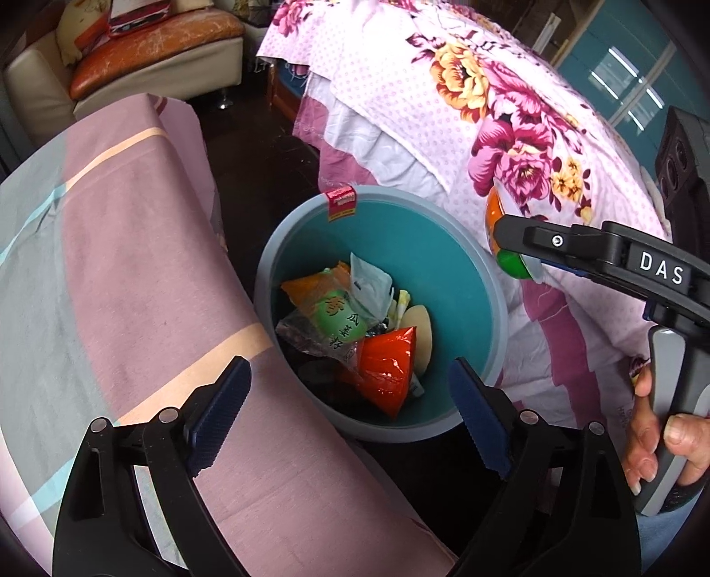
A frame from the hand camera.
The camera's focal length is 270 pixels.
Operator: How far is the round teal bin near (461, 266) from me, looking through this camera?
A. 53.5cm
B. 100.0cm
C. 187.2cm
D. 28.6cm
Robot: D.
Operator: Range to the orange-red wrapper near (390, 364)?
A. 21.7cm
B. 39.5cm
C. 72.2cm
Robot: A.
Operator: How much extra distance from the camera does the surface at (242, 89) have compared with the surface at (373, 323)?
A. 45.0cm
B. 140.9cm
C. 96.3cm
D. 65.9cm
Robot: D.
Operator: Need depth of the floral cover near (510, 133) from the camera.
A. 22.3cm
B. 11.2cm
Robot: A.
